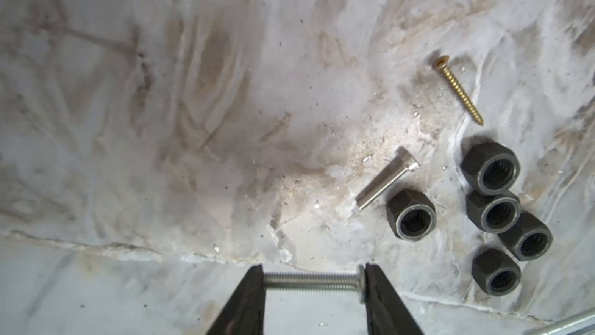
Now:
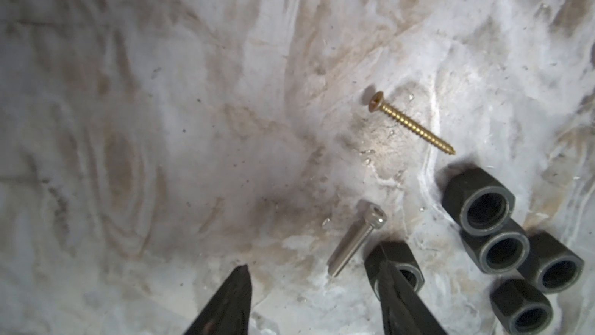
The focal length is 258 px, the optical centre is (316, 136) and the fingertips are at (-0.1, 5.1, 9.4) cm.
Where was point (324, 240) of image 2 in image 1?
[360, 176]
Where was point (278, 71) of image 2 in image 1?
[372, 16]
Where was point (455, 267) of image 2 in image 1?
[454, 227]
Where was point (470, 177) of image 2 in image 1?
[491, 146]
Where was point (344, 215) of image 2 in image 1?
[383, 156]
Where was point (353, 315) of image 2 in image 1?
[362, 253]
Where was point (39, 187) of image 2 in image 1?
[134, 59]
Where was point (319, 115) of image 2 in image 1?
[391, 63]
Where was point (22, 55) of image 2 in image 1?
out of view
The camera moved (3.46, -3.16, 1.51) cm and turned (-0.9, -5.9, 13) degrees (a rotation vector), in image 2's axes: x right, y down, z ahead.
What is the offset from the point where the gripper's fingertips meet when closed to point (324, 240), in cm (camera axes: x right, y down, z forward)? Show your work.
Match in image 1: (360, 176)
Lens distortion: small
Without the rotation = (360, 176) rotated by (0.9, 5.9, -13) degrees = (395, 159)
Disparity in y = 159 − 240 = -81 px
Pixels from centre = 159 − 136 = 23 px
Depth = (focal length × move down − pixels from centre × move ahead) ÷ disparity = (258 × (-3.16) − 23 × 1.51) ÷ (-81) = (-815.28 − 34.73) ÷ (-81) = -850.01 ÷ (-81) = 10.5 cm
Right of the camera ≈ 0.3 cm
Down from the camera ≈ 4.0 cm
From the fingertips = (right, down, depth) − fingertips = (0.3, 4.0, 10.5) − (-0.1, 5.1, 9.4) = (0.4, -1.1, 1.1) cm
Between the fingers? maybe
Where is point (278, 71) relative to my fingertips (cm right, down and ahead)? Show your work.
Match in image 1: (372, 16)
Lens distortion: small
Without the rotation = (372, 16) rotated by (0.9, 5.9, -13) degrees = (371, -5)
Disparity in x = 371 − 278 = 93 px
Pixels from centre = 371 − 316 = 55 px
Depth = (focal length × move right − pixels from centre × move ahead) ÷ disparity = (258 × 3.46 − 55 × 1.51) ÷ 93 = (892.68 − 83.05) ÷ 93 = 809.63 ÷ 93 = 8.7 cm
Right of the camera ≈ -1.3 cm
Down from the camera ≈ -2.0 cm
From the fingertips = (right, down, depth) − fingertips = (-1.3, -2.0, 8.7) − (-0.1, 5.1, 9.4) = (-1.2, -7.1, -0.7) cm
Between the fingers? no
